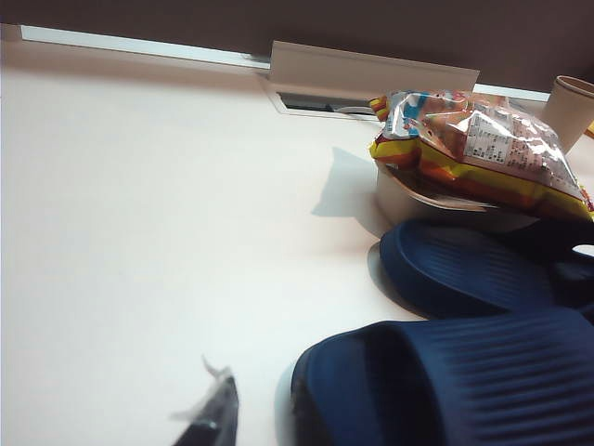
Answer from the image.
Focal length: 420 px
Looking at point 386,186 and point 421,318, what sits nearer the lens is point 421,318.
The Euclidean distance from the box at 394,190 to point 270,204 measures 0.11 m.
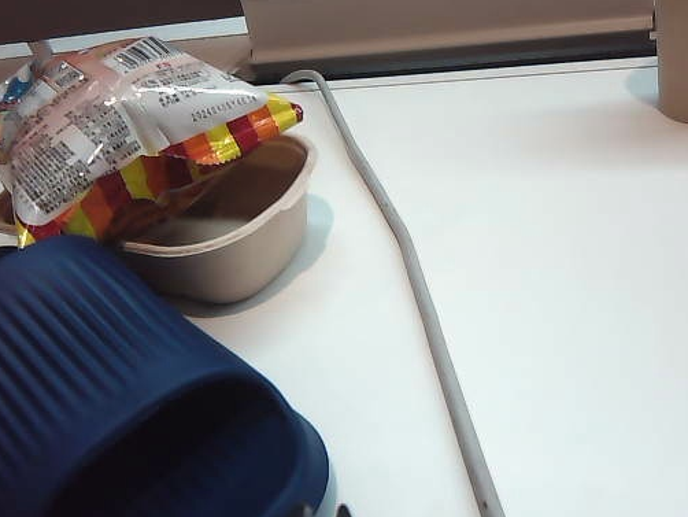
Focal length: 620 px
Looking at point 563,2 and the box at 237,232, what sits nearer the lens is the box at 237,232.
The Euclidean distance from point 73,276 to point 136,122 measures 0.08 m.
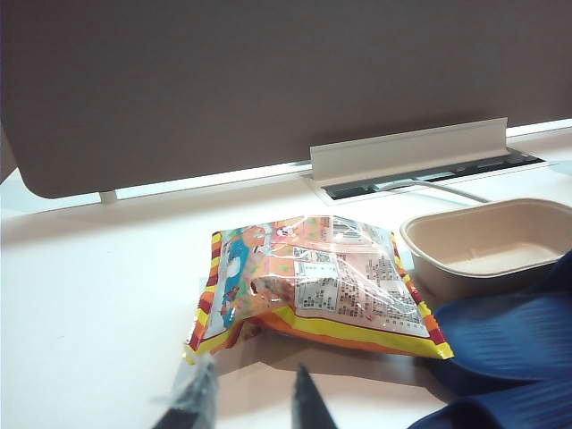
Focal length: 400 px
Looking at point 327,199 and the box at 492,246, what sits nearer the lens is the box at 492,246.
The Euclidean distance from the box at 492,246 to point 491,115 measures 0.41 m.
